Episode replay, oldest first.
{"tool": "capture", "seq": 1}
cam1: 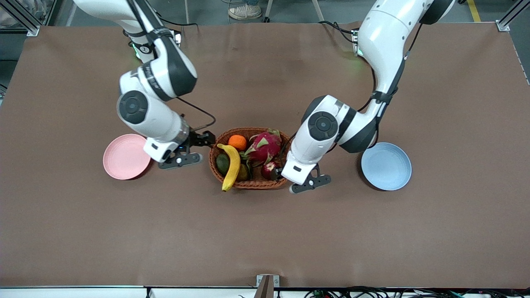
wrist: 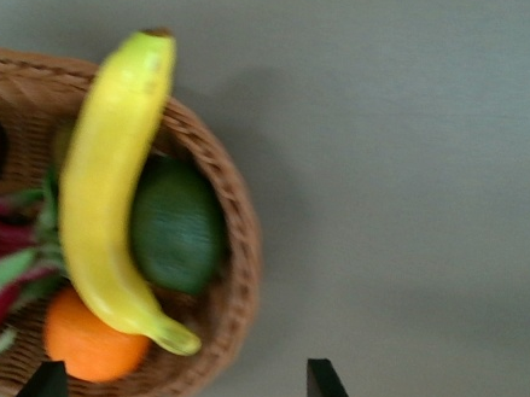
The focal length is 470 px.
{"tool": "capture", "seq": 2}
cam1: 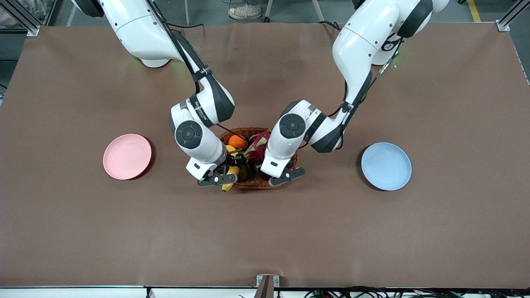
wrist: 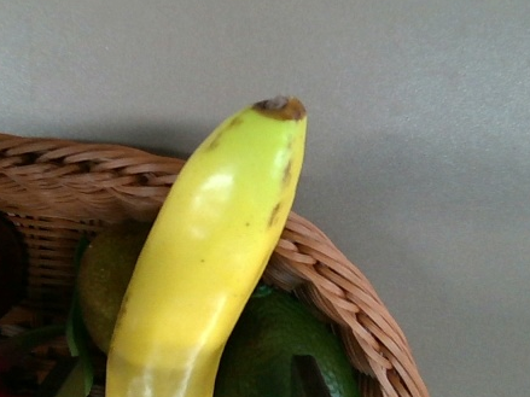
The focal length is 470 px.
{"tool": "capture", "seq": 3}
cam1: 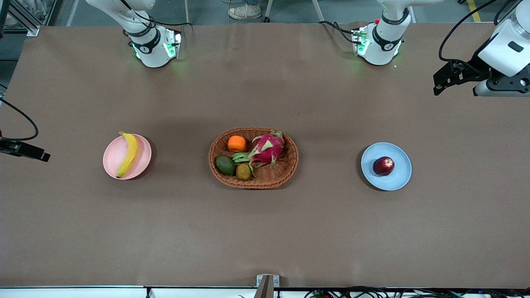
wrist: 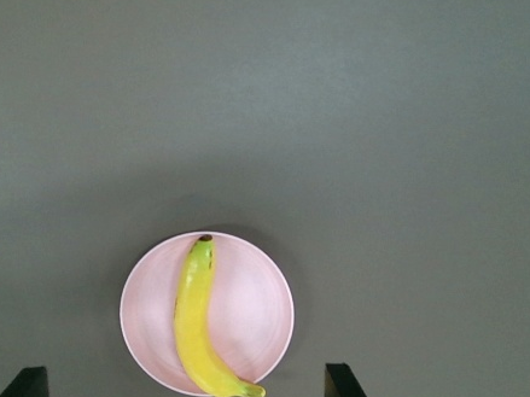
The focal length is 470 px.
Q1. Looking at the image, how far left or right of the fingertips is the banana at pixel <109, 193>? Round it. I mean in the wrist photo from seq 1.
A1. 5 cm to the left

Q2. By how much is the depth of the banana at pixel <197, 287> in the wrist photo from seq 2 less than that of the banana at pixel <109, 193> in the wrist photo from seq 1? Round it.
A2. 13 cm

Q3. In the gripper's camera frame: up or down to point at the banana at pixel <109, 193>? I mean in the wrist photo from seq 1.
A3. Up

